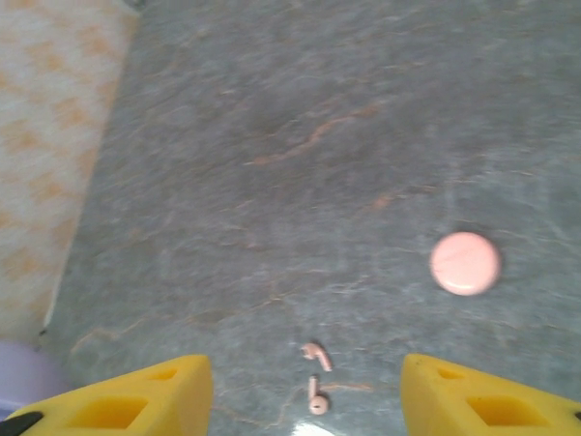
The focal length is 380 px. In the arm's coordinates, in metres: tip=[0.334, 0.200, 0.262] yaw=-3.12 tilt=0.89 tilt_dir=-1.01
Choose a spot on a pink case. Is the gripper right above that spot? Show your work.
Pink case: at (465, 263)
Spot straight below the gripper: (475, 346)
Gap right in the picture: about 0.004 m
Gap up in the picture: about 0.062 m
Picture right, in the arm's axes = (cos(yaw), sin(yaw)) = (cos(-3.12), sin(-3.12)) = (-1.000, -0.022)
Picture up, in the arm's axes = (-sin(yaw), cos(yaw)) = (0.022, -1.000)
Move = gap right * picture right + gap up * picture up = 0.004 * (-1.000, -0.022) + 0.062 * (0.022, -1.000) = (-0.003, -0.062) m
Goal = tip + move = (0.334, 0.200) + (-0.003, -0.062) = (0.331, 0.138) m
Distance to move = sqrt((-0.003)^2 + (-0.062)^2) = 0.062 m
Lined up (within 0.02 m)? 0.062 >= 0.02, so no
